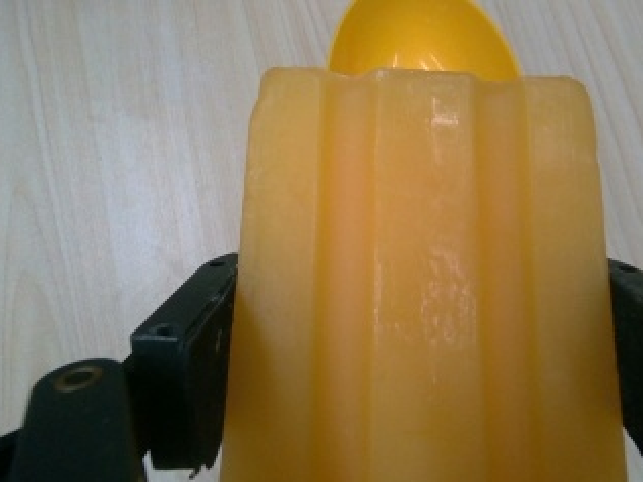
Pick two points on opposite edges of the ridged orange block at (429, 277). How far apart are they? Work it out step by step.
Actual span ≈ 6.5 cm
Endpoints: (239, 277), (607, 277)
Apparent span = 607 - 239 = 368 px
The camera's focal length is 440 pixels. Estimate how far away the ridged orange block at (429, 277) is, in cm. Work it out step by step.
Distance from the camera = focal length * actual span / apparent span = 440 * 6.5 / 368 = 7.8 cm
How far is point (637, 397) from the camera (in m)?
0.07
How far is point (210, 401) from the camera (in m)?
0.07
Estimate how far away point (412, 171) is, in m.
0.08
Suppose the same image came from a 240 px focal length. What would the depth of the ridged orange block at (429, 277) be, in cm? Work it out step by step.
Distance from the camera = focal length * actual span / apparent span = 240 * 6.5 / 368 = 4.2 cm
